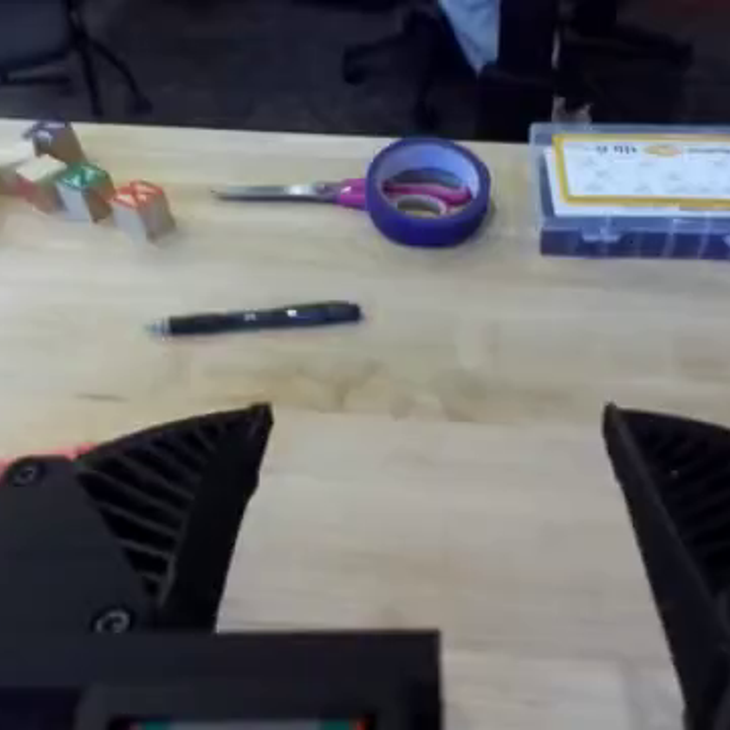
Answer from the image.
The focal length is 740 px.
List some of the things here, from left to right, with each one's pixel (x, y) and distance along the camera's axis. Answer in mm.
- wooden letter block: [35, 181], 574 mm
- wooden letter block: [59, 140], 625 mm
- wooden letter block: [86, 191], 568 mm
- wooden letter block: [140, 207], 551 mm
- black pen: [329, 311], 508 mm
- pink scissors: [349, 193], 596 mm
- purple tape roll: [451, 230], 553 mm
- black chair: [546, 51], 1432 mm

